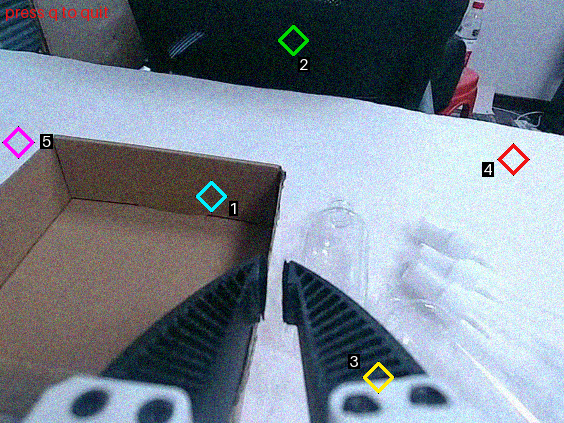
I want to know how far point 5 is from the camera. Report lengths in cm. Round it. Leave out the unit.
34

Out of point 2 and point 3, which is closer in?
point 3

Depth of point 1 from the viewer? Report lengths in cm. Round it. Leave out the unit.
28

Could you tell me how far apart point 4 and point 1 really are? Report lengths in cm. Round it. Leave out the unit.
29

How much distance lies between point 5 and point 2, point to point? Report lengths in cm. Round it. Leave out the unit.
34

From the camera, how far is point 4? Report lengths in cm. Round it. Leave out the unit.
38

